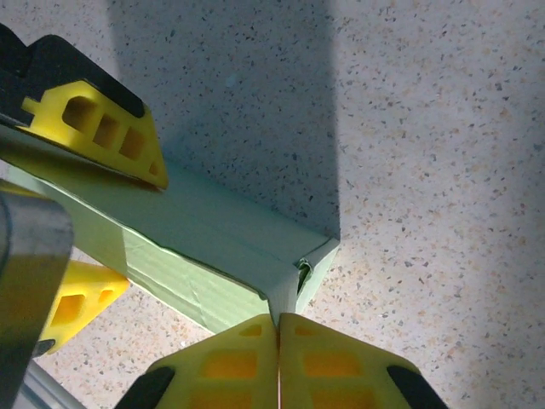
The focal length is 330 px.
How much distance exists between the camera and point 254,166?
9.03 inches

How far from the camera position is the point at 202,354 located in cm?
6.9

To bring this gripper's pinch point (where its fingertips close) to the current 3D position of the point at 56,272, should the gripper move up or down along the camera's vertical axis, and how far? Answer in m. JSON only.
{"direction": "up", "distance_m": 0.026}

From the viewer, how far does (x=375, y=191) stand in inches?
8.12

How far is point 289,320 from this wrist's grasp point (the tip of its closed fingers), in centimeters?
1.1

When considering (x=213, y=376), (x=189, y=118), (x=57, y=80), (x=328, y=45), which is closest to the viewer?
(x=213, y=376)

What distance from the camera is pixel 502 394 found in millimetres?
185

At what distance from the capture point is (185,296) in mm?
128

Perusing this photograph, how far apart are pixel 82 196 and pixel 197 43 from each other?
0.596 feet

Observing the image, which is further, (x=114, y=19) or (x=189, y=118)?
(x=114, y=19)

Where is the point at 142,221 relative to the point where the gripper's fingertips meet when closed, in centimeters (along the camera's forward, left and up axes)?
(1.5, 4.4, 3.0)

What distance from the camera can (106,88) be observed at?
0.347 feet

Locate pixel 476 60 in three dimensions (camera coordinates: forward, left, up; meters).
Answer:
(0.191, -0.118, 0.086)

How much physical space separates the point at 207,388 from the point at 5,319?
0.033m

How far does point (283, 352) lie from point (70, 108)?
100 millimetres

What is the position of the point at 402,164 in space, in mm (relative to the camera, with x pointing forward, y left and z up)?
(202, -78, 27)

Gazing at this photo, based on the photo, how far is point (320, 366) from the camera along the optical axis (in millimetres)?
71

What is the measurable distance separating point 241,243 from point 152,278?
0.039 m

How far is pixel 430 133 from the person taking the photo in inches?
7.79

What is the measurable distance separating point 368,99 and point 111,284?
17.6cm

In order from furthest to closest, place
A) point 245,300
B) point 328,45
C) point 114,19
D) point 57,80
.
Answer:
point 114,19, point 328,45, point 245,300, point 57,80

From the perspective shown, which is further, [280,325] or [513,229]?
[513,229]

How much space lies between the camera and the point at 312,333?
0.255 ft

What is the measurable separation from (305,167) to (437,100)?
3.47 inches

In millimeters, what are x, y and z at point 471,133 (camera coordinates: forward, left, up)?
(192, -115, 43)

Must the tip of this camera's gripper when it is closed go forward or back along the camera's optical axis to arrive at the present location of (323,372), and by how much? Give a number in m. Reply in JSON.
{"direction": "back", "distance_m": 0.022}
